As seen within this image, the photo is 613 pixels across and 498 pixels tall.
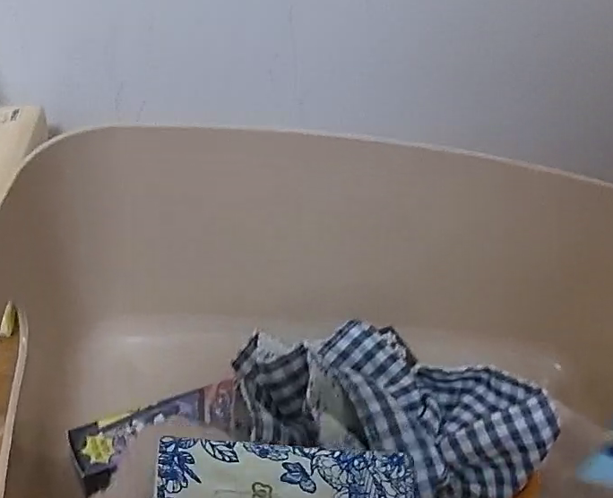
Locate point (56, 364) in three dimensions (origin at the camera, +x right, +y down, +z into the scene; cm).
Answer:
(-11.6, 5.0, 29.4)

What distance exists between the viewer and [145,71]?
39.6 centimetres

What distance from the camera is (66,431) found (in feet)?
0.93

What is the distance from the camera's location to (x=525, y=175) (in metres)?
0.31

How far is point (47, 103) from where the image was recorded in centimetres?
38.6

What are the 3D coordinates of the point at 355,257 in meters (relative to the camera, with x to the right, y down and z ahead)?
(0.024, 0.004, 0.332)

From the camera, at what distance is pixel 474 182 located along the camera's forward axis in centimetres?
31.6

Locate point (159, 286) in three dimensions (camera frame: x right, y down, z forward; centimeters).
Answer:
(-6.9, 1.6, 31.6)

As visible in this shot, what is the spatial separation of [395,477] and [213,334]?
208 millimetres

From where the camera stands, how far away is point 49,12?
1.151 ft

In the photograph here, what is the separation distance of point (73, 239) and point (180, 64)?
0.16 meters

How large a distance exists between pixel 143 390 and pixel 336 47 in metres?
0.25

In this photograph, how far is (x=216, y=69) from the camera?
41.0 centimetres

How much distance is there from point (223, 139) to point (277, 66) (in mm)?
161

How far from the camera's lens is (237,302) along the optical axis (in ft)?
1.09

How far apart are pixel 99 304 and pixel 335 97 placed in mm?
223

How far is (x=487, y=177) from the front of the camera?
0.32 meters
